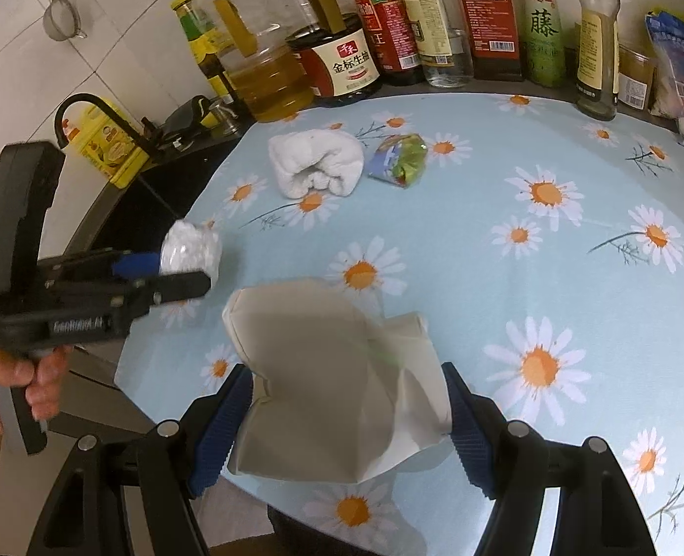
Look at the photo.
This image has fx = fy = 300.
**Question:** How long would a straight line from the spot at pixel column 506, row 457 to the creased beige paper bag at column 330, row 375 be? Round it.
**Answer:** 6 cm

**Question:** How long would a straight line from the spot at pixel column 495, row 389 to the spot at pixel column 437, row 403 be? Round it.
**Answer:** 8 cm

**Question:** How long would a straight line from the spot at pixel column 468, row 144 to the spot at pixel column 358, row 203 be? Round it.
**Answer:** 12 cm

